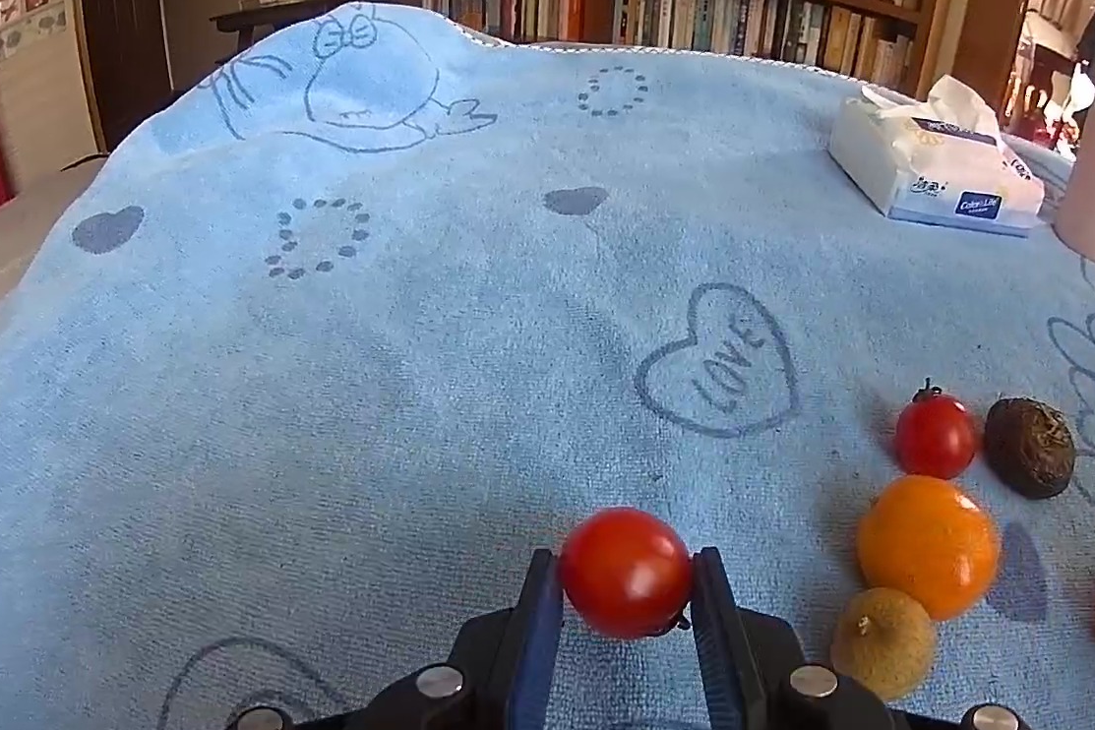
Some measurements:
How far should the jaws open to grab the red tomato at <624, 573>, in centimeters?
roughly 2.6 centimeters

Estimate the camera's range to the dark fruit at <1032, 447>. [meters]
roughly 0.176 meters

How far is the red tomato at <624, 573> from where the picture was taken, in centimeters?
roughly 11.1 centimeters

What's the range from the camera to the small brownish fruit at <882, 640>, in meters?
roughly 0.123 meters

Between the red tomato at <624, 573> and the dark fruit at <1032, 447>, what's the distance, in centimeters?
roughly 15.6 centimeters

